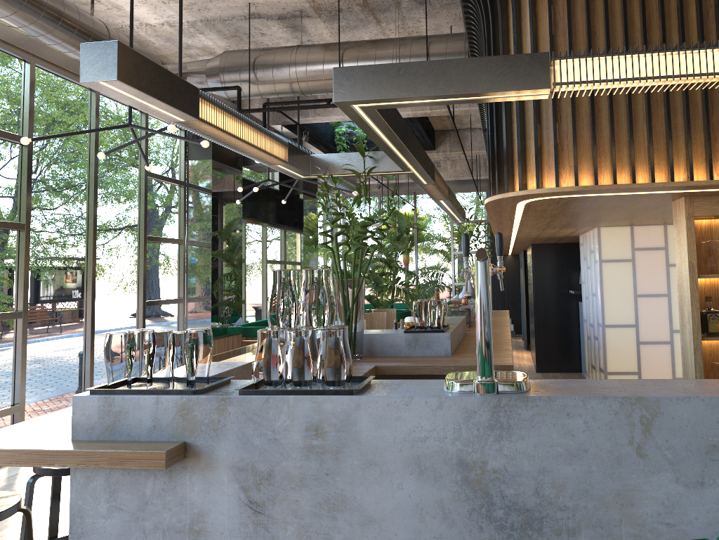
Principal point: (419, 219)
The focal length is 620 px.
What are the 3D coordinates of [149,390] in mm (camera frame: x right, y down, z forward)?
(-928, 587, 2148)

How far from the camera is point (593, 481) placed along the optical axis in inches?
75.2

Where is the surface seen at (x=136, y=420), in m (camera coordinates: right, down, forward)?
(-0.96, 0.68, 2.13)

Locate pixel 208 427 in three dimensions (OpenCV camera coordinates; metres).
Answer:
(-0.70, 0.69, 2.09)

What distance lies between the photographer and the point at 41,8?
15.3 feet

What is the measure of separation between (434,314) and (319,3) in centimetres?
393

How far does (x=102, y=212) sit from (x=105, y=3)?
2260mm

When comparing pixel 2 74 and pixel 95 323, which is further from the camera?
pixel 95 323

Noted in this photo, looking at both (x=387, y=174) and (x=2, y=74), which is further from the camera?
(x=2, y=74)

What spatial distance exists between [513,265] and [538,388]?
1409cm

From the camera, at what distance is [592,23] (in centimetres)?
359

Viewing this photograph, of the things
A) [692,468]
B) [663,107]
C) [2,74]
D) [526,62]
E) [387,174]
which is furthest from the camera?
[2,74]

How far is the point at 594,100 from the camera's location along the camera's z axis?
3.56 meters

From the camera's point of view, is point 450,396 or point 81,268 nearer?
point 450,396

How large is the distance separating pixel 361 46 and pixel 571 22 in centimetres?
319

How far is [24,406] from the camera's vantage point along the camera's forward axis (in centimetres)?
575

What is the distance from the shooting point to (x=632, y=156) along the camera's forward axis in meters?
3.44

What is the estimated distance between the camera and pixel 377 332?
4.29 meters

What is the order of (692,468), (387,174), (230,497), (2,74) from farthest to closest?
(2,74)
(387,174)
(230,497)
(692,468)

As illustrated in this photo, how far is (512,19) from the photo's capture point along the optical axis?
150 inches

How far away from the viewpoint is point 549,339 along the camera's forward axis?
9.80 metres

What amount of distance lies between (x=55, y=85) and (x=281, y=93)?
7.45ft

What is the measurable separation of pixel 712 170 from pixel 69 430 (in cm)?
324
